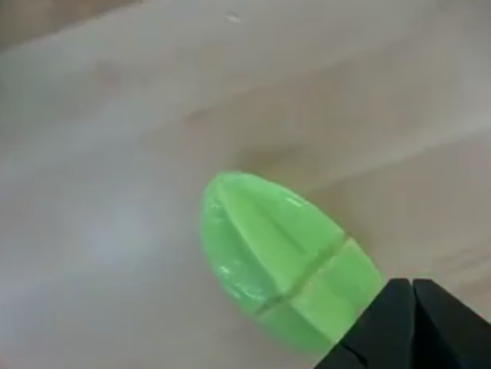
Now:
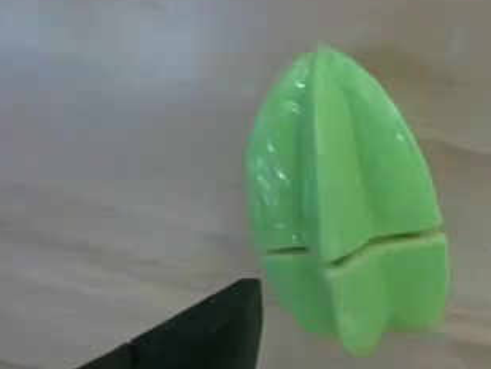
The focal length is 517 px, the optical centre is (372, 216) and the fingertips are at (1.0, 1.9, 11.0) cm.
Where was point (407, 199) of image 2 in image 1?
[313, 232]
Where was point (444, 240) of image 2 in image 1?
[353, 243]
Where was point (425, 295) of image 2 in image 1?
[362, 283]
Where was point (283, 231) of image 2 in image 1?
[253, 293]
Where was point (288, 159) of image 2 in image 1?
[231, 249]
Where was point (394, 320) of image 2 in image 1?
[355, 304]
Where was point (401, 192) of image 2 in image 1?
[305, 227]
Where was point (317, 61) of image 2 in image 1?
[216, 185]
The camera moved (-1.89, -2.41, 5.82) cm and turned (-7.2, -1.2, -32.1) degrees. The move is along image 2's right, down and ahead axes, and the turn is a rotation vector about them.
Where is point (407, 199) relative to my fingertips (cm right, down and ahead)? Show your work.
In image 1: (313, 232)
Lens distortion: small
With the camera's turn undone = (313, 232) rotated by (7.2, 1.2, 32.1) degrees = (341, 139)
Disparity in x = 341 - 407 = -66 px
Pixels from centre = 341 - 372 = -31 px
Depth = (focal length × move right - pixels from centre × move ahead) / disparity = (517 × (-1.89) - (-31) × 5.82) / (-66) = (-977.13 - (-180.42)) / (-66) = -796.71 / (-66) = 12.1 cm
Right of the camera = (x - centre x) × depth / focal length = (407 - 372) × 12.1 / 517 = 0.8 cm
Down from the camera = (y - centre y) × depth / focal length = (199 - 216) × 12.1 / 517 = -0.4 cm
Offset = (right, down, depth) - fingertips = (0.8, -0.4, 12.1) - (1.0, 1.9, 11.0) = (-0.2, -2.3, 1.1) cm
Between the fingers? no
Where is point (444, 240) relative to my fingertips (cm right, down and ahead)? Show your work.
In image 1: (353, 243)
Lens distortion: small
With the camera's turn undone = (353, 243) rotated by (7.2, 1.2, 32.1) degrees = (370, 170)
Disparity in x = 370 - 444 = -74 px
Pixels from centre = 370 - 372 = -2 px
Depth = (focal length × move right - pixels from centre × move ahead) / disparity = (517 × (-1.89) - (-2) × 5.82) / (-74) = (-977.13 - (-11.64)) / (-74) = -965.49 / (-74) = 13.0 cm
Right of the camera = (x - centre x) × depth / focal length = (444 - 372) × 13.0 / 517 = 1.8 cm
Down from the camera = (y - centre y) × depth / focal length = (240 - 216) × 13.0 / 517 = 0.6 cm
Offset = (right, down, depth) - fingertips = (1.8, 0.6, 13.0) - (1.0, 1.9, 11.0) = (0.8, -1.3, 2.0) cm
Between the fingers? no
